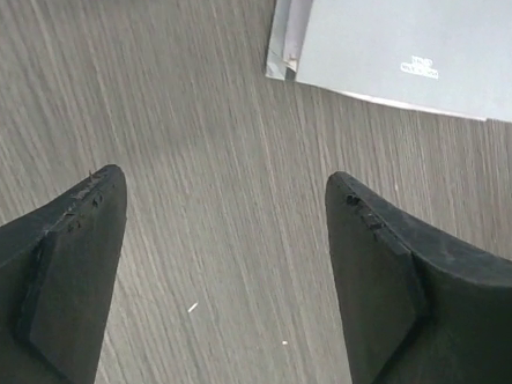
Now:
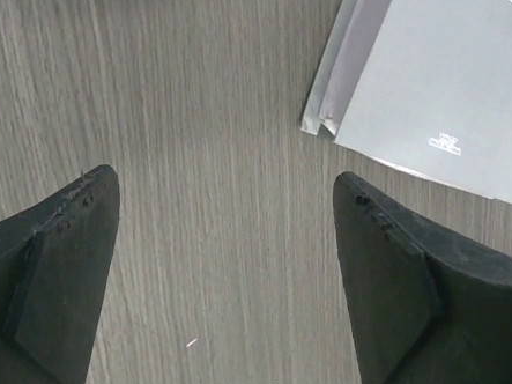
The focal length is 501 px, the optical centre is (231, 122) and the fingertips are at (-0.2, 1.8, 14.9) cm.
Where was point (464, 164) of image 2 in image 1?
[444, 87]
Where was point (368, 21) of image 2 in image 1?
out of view
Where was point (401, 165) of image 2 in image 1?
[379, 97]
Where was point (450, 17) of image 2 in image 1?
out of view
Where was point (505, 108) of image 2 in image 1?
[480, 21]
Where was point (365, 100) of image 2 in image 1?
[323, 34]
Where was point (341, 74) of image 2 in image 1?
[298, 13]
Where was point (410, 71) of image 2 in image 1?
out of view
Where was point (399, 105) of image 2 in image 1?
[361, 34]
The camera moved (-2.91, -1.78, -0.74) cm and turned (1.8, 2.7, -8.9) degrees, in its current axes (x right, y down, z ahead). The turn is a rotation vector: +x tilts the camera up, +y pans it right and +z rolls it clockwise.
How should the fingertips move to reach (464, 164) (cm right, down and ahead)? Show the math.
Match in image 1: (444, 87)
Lens distortion: small
Without the rotation = (444, 87) rotated by (-1.8, -2.7, 8.9) degrees = (418, 134)
Shift in x = 418 - 464 = -46 px
Pixels from centre = 418 - 231 = 187 px
Depth = (focal length * move right - pixels from centre * move ahead) / shift = (501 * (-2.91) - 187 * (-0.74)) / (-46) = (-1457.91 - (-138.38)) / (-46) = -1319.53 / (-46) = 28.7 cm
Right of the camera = (x - centre x) * depth / focal length = (464 - 231) * 28.7 / 501 = 13.3 cm
Down from the camera = (y - centre y) * depth / focal length = (164 - 122) * 28.7 / 501 = 2.4 cm
Offset = (right, down, depth) - fingertips = (13.3, 2.4, 28.7) - (-0.2, 1.8, 14.9) = (13.5, 0.6, 13.8) cm
Between the fingers? no
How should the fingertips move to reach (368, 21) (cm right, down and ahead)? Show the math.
Match in image 1: out of view, so can't triangulate
Depth by eye ~ 25.5 cm
Right of the camera = (x - centre x) * depth / focal length = (368 - 231) * 25.5 / 501 = 7.0 cm
Down from the camera = (y - centre y) * depth / focal length = (21 - 122) * 25.5 / 501 = -5.1 cm
Offset = (right, down, depth) - fingertips = (7.0, -5.1, 25.5) - (-0.2, 1.8, 14.9) = (7.2, -6.9, 10.6) cm
Between the fingers? no
